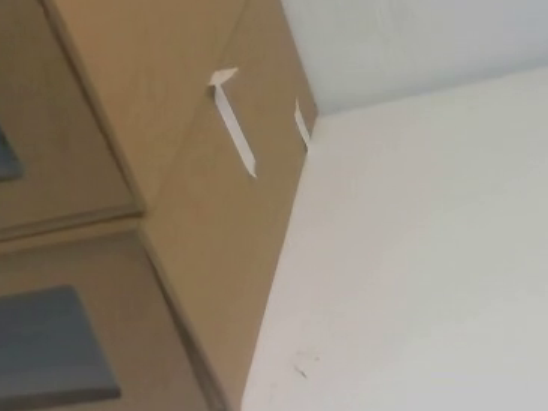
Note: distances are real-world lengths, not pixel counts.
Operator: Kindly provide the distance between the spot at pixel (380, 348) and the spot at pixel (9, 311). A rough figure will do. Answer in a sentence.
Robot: From the spot at pixel (380, 348) to the spot at pixel (9, 311) it is 21cm.
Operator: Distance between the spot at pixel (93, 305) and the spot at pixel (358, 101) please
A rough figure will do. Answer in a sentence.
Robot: A straight line from the spot at pixel (93, 305) to the spot at pixel (358, 101) would be 39cm long.
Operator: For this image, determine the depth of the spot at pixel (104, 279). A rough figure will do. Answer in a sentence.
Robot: The spot at pixel (104, 279) has a depth from the camera of 47cm.
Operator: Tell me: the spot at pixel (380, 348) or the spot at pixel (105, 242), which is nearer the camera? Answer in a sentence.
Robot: Between the spot at pixel (380, 348) and the spot at pixel (105, 242), the one more in the foreground is the spot at pixel (105, 242).
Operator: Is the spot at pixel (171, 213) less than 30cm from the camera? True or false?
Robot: false
